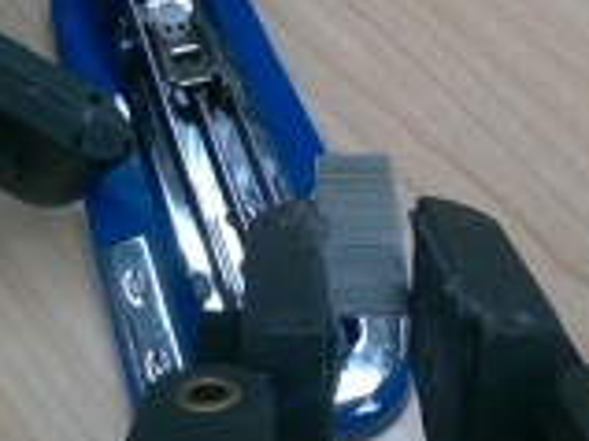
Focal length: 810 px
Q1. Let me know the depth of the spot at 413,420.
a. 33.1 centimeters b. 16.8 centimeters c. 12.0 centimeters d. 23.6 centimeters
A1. b

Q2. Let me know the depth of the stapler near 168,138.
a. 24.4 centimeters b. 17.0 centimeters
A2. b

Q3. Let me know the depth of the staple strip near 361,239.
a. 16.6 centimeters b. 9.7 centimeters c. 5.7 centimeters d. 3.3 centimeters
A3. b

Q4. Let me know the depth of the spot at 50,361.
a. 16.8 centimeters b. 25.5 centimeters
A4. a

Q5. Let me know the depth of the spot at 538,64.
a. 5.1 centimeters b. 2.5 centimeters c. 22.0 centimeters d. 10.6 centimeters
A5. c

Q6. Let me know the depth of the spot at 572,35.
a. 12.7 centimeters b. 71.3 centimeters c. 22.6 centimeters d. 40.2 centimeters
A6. c

